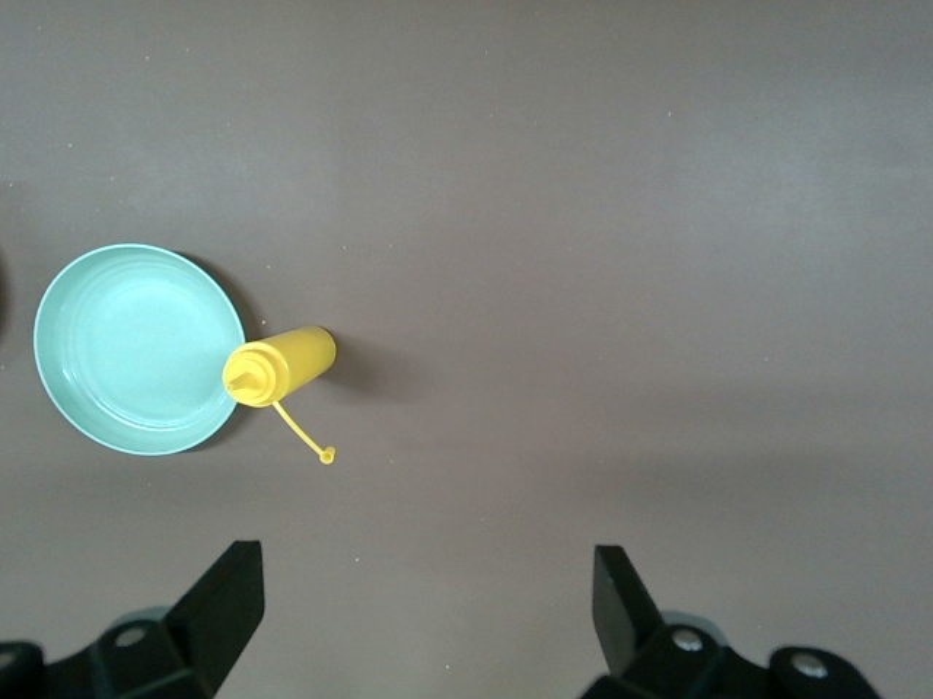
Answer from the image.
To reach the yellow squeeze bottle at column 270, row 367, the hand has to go left.
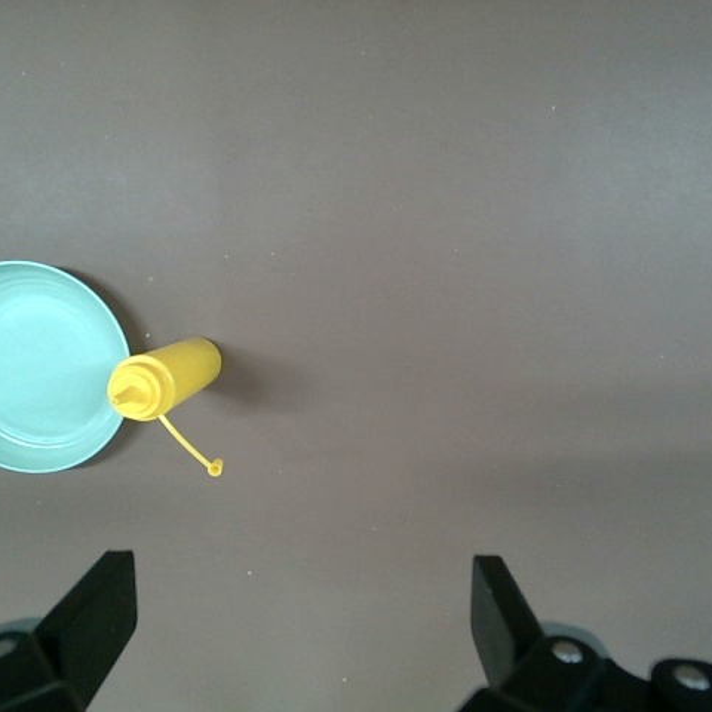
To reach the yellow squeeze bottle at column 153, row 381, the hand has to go left.
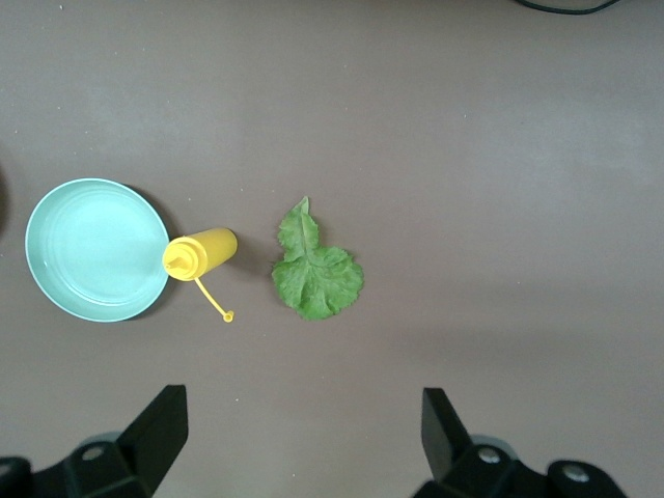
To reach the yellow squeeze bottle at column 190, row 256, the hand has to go left.
